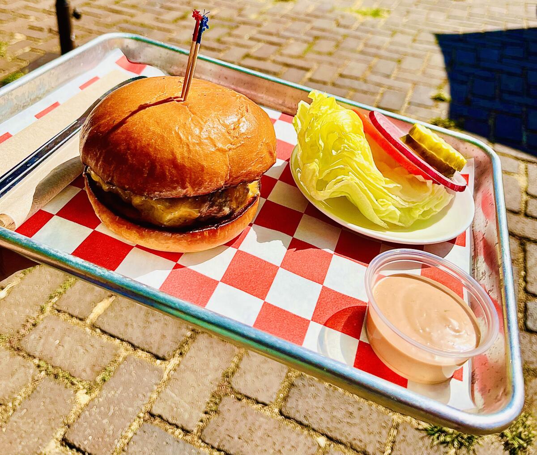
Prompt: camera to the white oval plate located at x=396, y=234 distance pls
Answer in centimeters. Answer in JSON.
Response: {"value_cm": 36.2}

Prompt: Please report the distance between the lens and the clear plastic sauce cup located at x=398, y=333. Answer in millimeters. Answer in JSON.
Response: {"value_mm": 295}

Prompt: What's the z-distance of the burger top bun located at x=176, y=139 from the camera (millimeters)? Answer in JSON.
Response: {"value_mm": 317}

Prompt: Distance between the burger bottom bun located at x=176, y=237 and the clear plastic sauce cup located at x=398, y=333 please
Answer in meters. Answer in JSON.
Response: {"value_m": 0.128}

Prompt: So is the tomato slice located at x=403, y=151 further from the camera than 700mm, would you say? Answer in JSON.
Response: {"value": false}

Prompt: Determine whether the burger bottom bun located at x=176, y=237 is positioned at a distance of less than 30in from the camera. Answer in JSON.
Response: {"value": true}

